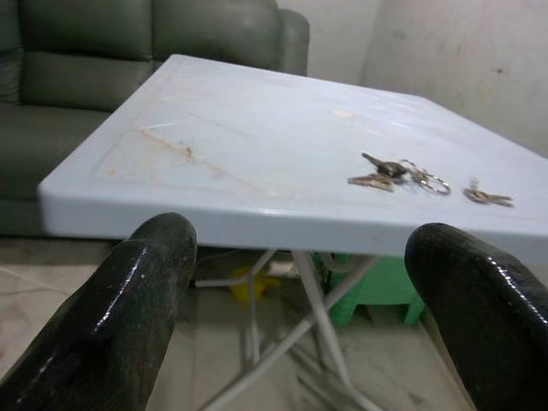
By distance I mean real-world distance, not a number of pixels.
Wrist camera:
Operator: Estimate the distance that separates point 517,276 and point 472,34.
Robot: Around 1313 millimeters, point to point.
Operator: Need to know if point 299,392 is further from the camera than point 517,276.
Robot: yes
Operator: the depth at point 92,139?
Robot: Approximately 390 millimeters.
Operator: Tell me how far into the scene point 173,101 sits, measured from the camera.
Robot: Approximately 569 millimeters.
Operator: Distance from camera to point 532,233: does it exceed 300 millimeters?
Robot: yes
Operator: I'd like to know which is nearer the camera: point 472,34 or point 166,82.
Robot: Point 166,82 is closest.
